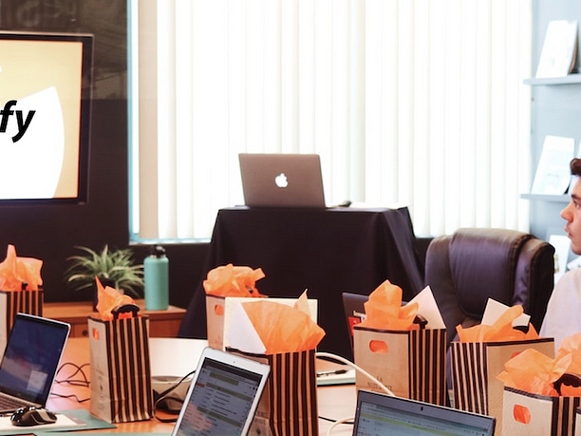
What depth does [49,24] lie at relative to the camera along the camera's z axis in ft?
15.6

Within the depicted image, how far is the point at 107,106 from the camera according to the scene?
4.87 meters

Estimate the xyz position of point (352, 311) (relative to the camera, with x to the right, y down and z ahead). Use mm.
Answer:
(144, 215, 2775)

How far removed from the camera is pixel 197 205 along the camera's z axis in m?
5.12

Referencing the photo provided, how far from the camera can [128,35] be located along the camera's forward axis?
4.91m

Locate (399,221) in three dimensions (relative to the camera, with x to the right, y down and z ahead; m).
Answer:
(0.38, 0.01, 4.17)

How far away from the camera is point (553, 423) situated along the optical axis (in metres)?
1.52

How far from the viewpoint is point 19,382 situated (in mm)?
2600

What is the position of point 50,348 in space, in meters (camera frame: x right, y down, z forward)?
(-0.49, 0.27, 2.54)

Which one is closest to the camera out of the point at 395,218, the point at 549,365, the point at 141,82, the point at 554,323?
the point at 549,365

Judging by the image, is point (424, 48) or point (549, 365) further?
point (424, 48)

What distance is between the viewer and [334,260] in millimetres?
4190

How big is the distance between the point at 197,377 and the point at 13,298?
95 centimetres

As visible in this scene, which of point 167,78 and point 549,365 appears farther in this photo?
point 167,78

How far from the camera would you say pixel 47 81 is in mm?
4710

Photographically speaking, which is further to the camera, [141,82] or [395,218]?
[141,82]

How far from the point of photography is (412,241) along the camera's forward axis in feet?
14.1

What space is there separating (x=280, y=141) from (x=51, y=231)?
1.06 meters

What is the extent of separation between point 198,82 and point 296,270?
1237mm

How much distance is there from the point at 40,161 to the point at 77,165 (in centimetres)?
14

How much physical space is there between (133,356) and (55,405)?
0.93ft

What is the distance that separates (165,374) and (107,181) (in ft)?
7.26

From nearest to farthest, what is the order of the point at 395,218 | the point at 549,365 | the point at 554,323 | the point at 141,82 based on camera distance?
the point at 549,365 < the point at 554,323 < the point at 395,218 < the point at 141,82
